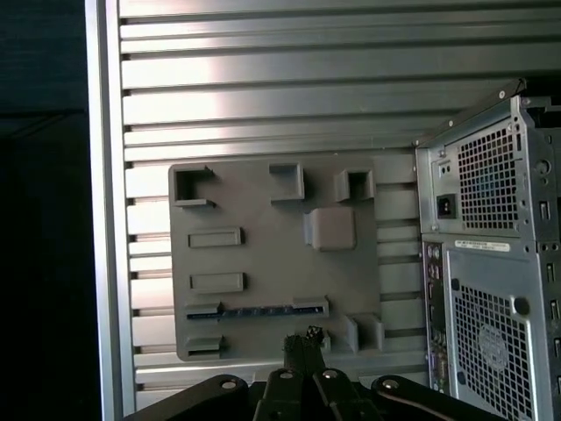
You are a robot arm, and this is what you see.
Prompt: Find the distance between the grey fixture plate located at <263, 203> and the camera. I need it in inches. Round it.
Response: The distance from the camera to the grey fixture plate located at <263, 203> is 15 inches.

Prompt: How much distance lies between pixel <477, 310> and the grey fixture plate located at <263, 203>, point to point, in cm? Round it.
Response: Measured point to point, pixel <477, 310> and the grey fixture plate located at <263, 203> are 22 centimeters apart.

